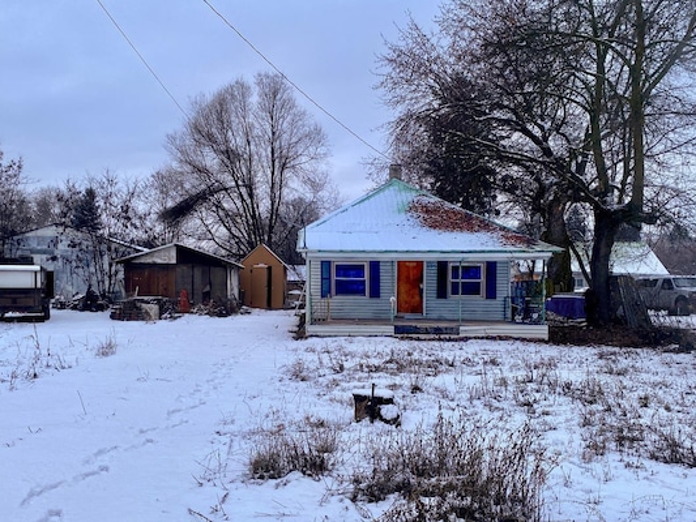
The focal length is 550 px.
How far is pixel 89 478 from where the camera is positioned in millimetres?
4617

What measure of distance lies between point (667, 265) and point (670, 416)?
41656 mm

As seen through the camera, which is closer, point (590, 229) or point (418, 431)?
point (418, 431)

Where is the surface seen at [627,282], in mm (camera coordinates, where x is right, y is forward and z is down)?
(9630, 18663, 745)

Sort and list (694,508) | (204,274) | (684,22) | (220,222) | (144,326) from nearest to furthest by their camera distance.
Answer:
(694,508) < (684,22) < (144,326) < (204,274) < (220,222)

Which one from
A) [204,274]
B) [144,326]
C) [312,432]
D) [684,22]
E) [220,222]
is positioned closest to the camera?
[312,432]

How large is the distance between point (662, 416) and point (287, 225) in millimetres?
41456

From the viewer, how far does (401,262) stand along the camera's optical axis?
60.4 feet

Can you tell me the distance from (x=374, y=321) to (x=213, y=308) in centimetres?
1044

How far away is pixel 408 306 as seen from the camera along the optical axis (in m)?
18.5

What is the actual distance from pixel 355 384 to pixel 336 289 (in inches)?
368

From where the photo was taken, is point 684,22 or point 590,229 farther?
point 590,229

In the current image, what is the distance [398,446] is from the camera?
520 centimetres

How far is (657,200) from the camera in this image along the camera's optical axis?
17.3 m

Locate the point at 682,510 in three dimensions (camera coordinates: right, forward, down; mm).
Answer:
(2542, 4113, 1902)

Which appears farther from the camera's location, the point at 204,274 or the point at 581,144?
the point at 204,274

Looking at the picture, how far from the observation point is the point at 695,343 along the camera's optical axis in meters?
14.5

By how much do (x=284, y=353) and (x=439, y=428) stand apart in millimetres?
7428

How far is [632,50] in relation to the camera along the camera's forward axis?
15.7 meters

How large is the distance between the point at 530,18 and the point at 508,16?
0.79 meters

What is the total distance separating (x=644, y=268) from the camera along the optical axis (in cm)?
4068

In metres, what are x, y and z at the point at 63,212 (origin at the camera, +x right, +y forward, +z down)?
(-17.39, 33.65, -2.99)

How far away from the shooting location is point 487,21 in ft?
56.5
